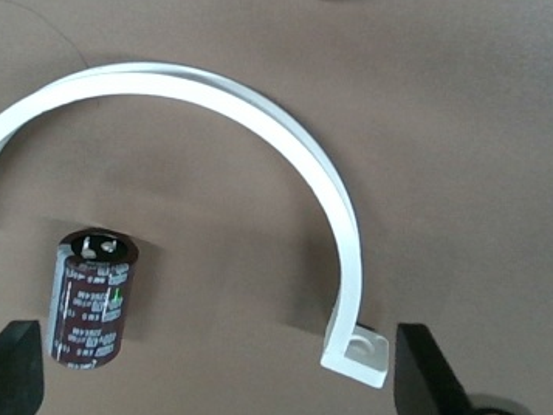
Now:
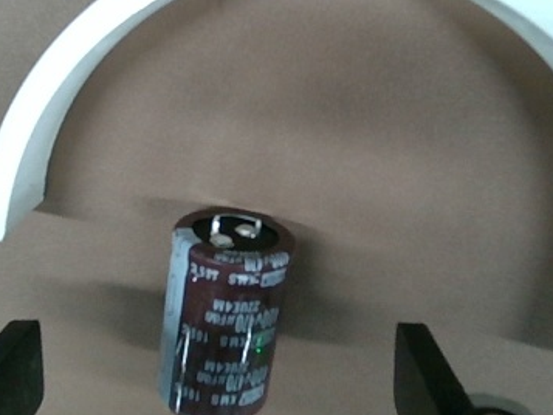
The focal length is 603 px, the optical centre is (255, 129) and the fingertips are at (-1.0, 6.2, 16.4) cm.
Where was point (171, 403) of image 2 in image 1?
[52, 353]
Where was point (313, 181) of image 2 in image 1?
[155, 216]
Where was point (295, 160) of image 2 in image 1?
[144, 201]
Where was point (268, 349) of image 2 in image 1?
[116, 321]
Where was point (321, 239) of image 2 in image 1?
[158, 252]
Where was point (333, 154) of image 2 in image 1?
[168, 200]
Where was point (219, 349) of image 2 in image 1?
[82, 321]
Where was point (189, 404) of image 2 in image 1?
[64, 354]
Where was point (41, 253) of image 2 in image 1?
out of view
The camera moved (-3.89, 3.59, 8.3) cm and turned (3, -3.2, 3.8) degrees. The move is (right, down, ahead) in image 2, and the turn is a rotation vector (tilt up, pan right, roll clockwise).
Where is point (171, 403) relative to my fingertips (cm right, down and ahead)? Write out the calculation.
In image 1: (52, 353)
Lens distortion: small
With the camera's turn undone = (52, 353) rotated by (-3, 3.2, -3.8) degrees = (101, 398)
Shift in x = 101 − 171 = -70 px
Pixels from centre = 101 − 255 = -154 px
Depth = (focal length × move right − pixels from centre × move ahead) ÷ shift = (603 × (-3.89) − (-154) × 8.3) ÷ (-70) = (-2345.67 − (-1278.2)) ÷ (-70) = -1067.47 ÷ (-70) = 15.2 cm
Right of the camera = (x − centre x) × depth ÷ focal length = (171 − 255) × 15.2 ÷ 603 = -2.1 cm
Down from the camera = (y − centre y) × depth ÷ focal length = (403 − 129) × 15.2 ÷ 603 = 6.9 cm
Offset = (right, down, depth) − fingertips = (-2.1, 6.9, 15.2) − (-1.0, 6.2, 16.4) = (-1.1, 0.7, -1.2) cm
Between the fingers? yes
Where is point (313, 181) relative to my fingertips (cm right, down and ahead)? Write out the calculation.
In image 1: (155, 216)
Lens distortion: small
With the camera's turn undone = (155, 216) rotated by (-3, 3.2, -3.8) degrees = (196, 253)
Shift in x = 196 − 313 = -117 px
Pixels from centre = 196 − 255 = -59 px
Depth = (focal length × move right − pixels from centre × move ahead) ÷ shift = (603 × (-3.89) − (-59) × 8.3) ÷ (-117) = (-2345.67 − (-489.7)) ÷ (-117) = -1855.97 ÷ (-117) = 15.9 cm
Right of the camera = (x − centre x) × depth ÷ focal length = (313 − 255) × 15.9 ÷ 603 = 1.5 cm
Down from the camera = (y − centre y) × depth ÷ focal length = (181 − 129) × 15.9 ÷ 603 = 1.4 cm
Offset = (right, down, depth) − fingertips = (1.5, 1.4, 15.9) − (-1.0, 6.2, 16.4) = (2.5, -4.8, -0.5) cm
Between the fingers? no
